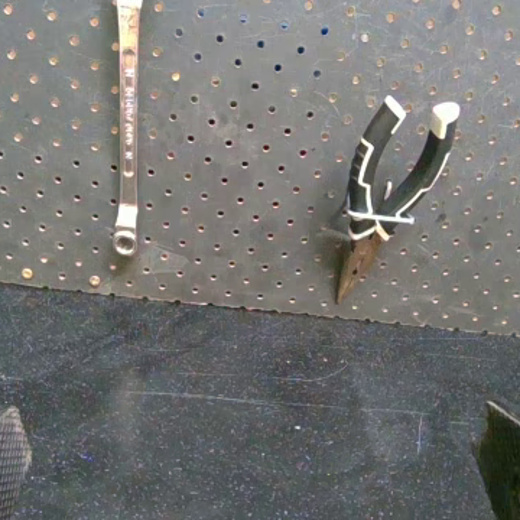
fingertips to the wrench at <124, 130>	Left: 9.3 cm, then up: 1.3 cm, then forward: 24.1 cm
